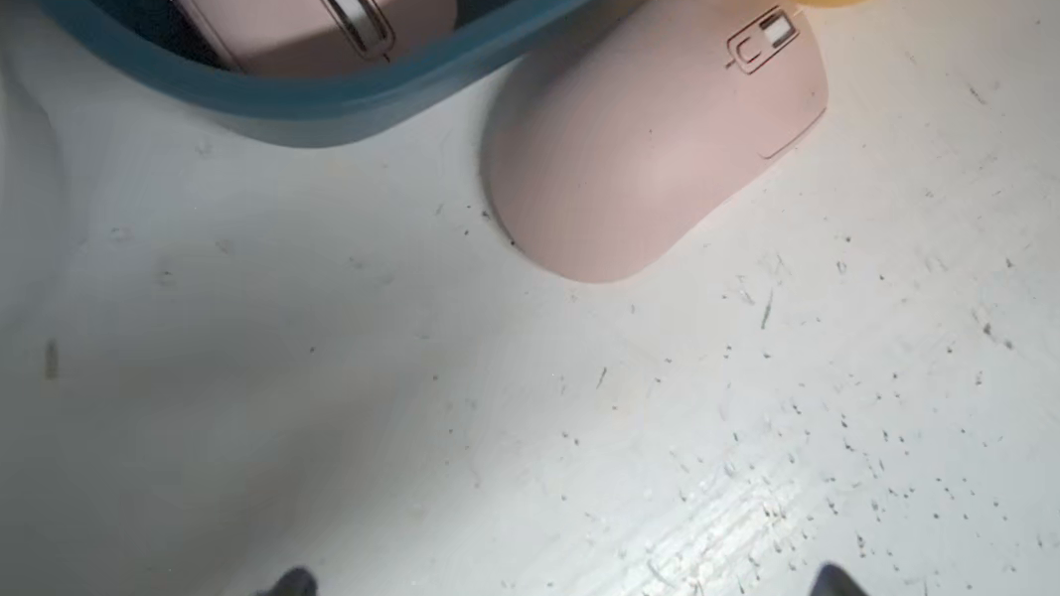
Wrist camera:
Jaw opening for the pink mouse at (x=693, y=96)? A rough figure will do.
50 millimeters
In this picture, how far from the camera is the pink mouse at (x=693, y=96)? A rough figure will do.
170 millimeters
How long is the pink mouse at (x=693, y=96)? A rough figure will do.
105 millimeters
